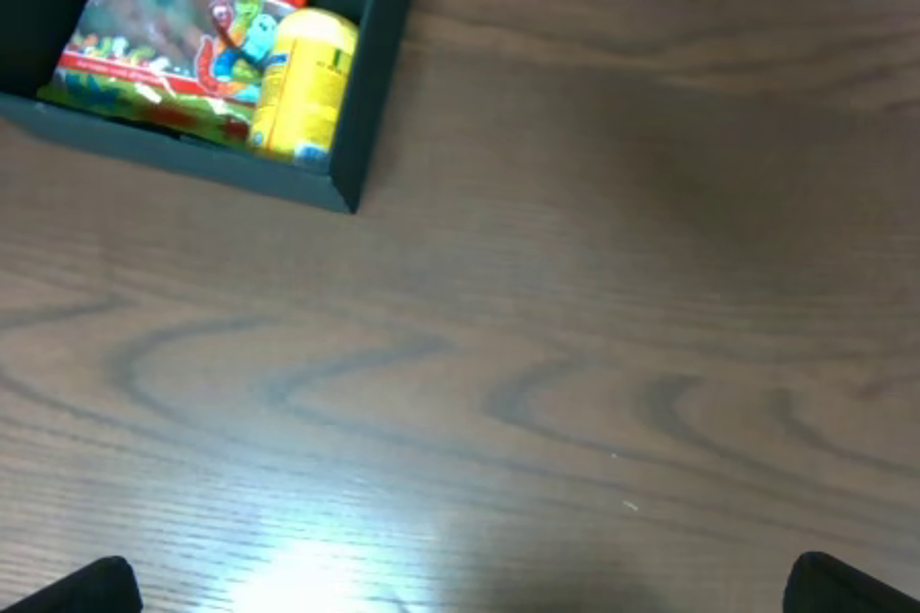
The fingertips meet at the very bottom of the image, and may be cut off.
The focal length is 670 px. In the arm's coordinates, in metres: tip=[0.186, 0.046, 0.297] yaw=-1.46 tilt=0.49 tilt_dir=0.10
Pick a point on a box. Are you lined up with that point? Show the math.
Box: pixel (23, 31)
Spot straight below the gripper: (453, 453)
Offset right in the picture ≈ -0.247 m
Offset up in the picture ≈ 0.242 m
Picture right, in the arm's axes = (cos(yaw), sin(yaw)) = (cos(-1.46), sin(-1.46)) = (0.111, -0.994)
Picture up, in the arm's axes = (-sin(yaw), cos(yaw)) = (0.994, 0.111)
Move = offset right · picture right + offset up · picture up = -0.247 · (0.111, -0.994) + 0.242 · (0.994, 0.111) = (0.213, 0.272) m
New position = tip + move = (0.186, 0.046) + (0.213, 0.272) = (0.399, 0.318) m
Length of the move = √(0.213² + 0.272²) = 0.345 m
Lined up (within 0.02 m)? 0.345 ≥ 0.02, so no
